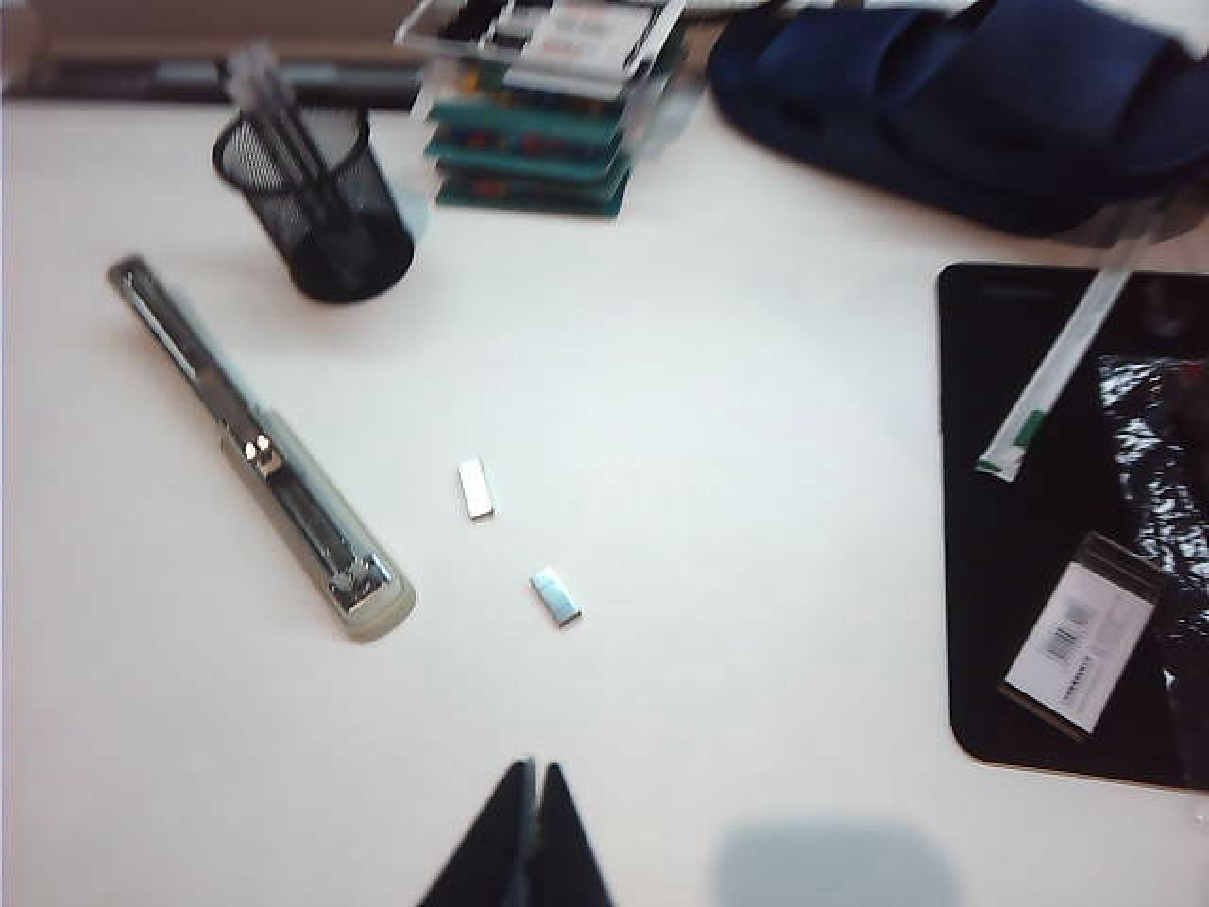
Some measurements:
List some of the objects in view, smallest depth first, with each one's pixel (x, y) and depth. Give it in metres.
- black tray: [1007, 545], 0.419 m
- white plastic strip: [1004, 456], 0.439 m
- dark blue slipper: [1019, 116], 0.468 m
- black mesh pen holder: [323, 199], 0.490 m

